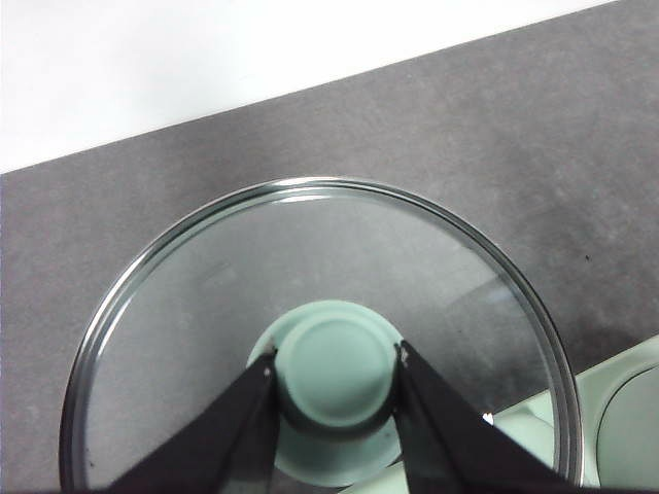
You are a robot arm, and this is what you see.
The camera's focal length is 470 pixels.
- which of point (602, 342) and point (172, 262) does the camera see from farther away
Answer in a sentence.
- My answer is point (602, 342).
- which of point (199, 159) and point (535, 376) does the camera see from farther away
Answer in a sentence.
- My answer is point (199, 159).
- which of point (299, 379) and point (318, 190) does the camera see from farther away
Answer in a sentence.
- My answer is point (318, 190).
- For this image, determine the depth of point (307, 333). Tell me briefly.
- Maybe 10.7 centimeters.
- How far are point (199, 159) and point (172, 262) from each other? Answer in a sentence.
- It comes to 33.3 centimeters.
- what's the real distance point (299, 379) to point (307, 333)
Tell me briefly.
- Close to 1.0 centimeters.
